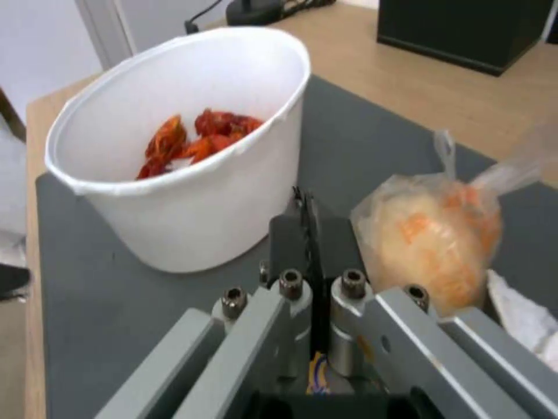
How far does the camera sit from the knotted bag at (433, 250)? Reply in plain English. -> Approximately 0.167 m.
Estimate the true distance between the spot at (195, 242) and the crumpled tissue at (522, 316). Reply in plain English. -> 0.215 m or so.
